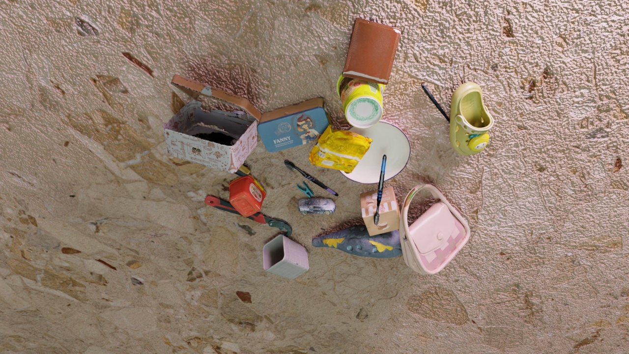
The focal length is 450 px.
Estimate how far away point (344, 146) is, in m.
1.04
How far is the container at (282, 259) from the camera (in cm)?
134.6
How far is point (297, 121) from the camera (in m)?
1.05
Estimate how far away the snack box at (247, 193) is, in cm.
120.8
